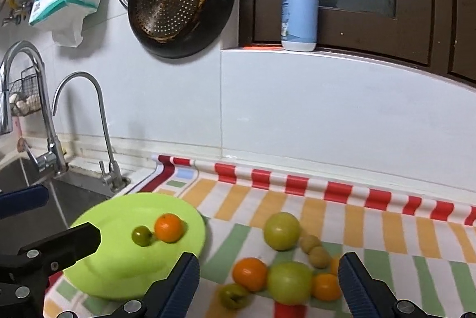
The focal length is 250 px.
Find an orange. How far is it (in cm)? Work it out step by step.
Position in the image: (250, 270)
Opposite edges: (235, 264), (266, 281)
Span in pixels = √((266 − 235)² + (281 − 264)²) = 35 px
Actual span ≈ 3.8 cm
Distance = focal length × actual span ÷ span in pixels = 250 × 3.8 ÷ 35 = 27.1 cm
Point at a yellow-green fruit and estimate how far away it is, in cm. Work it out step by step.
Position in the image: (282, 230)
Opposite edges: (280, 250), (283, 212)
Span in pixels = √((283 − 280)² + (250 − 212)²) = 38 px
Actual span ≈ 5.0 cm
Distance = focal length × actual span ÷ span in pixels = 250 × 5.0 ÷ 38 = 32.9 cm
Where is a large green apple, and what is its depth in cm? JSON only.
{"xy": [289, 280], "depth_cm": 24.1}
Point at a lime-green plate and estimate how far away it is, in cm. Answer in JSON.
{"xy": [121, 270], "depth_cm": 26.6}
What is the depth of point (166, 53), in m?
0.387
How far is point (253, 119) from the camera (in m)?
0.431
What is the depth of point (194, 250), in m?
0.299
